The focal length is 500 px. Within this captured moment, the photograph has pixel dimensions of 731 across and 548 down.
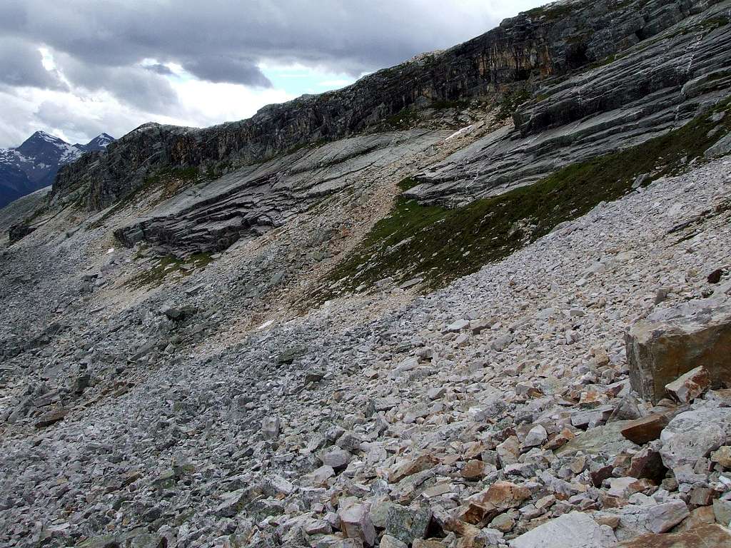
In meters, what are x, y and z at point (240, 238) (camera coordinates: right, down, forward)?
(-14.61, -4.12, 58.09)

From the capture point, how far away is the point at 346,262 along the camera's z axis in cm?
3903

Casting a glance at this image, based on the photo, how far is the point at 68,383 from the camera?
113ft

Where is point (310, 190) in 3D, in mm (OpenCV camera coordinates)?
(-6617, -10032, 59594)

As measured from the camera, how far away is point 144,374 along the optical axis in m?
32.5

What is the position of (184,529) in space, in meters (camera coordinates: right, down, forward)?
(-4.57, 6.47, 12.59)

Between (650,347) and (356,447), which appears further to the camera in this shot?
(356,447)

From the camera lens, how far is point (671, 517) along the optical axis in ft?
18.5

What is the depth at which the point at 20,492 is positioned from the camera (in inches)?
781

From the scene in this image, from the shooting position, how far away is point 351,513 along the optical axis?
8.87 meters

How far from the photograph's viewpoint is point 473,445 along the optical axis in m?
9.73

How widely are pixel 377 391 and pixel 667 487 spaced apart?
10.4 metres

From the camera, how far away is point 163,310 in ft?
138

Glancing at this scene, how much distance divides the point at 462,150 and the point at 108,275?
46.8 meters

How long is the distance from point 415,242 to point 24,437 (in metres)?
26.4

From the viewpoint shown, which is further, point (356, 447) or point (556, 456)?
point (356, 447)

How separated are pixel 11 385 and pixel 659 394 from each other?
4492 centimetres

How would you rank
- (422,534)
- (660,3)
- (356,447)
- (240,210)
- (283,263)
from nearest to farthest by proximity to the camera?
(422,534) < (356,447) < (283,263) < (660,3) < (240,210)

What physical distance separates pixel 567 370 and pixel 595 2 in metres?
65.5

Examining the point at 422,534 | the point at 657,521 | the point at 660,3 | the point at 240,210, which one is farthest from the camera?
the point at 240,210

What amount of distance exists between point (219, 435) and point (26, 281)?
69238 mm

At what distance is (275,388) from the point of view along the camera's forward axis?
795 inches
